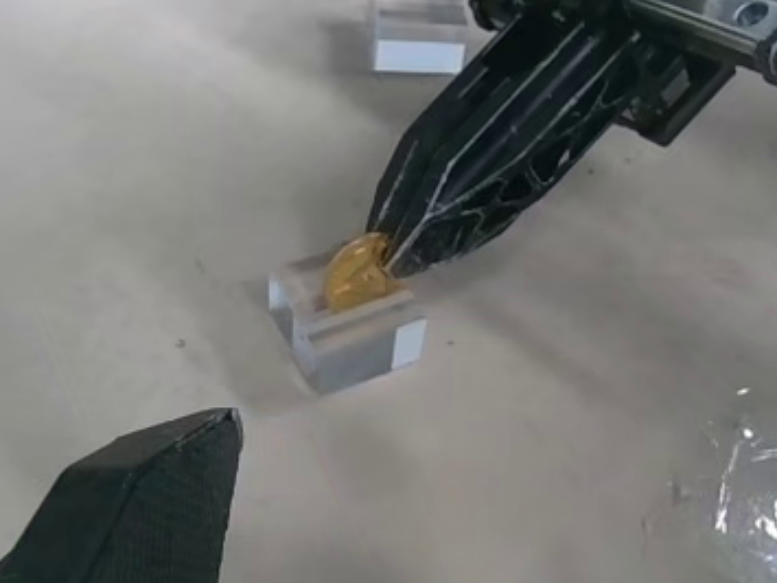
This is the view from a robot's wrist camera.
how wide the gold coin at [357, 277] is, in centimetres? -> 1.5 cm
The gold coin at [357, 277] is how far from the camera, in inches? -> 8.2 in
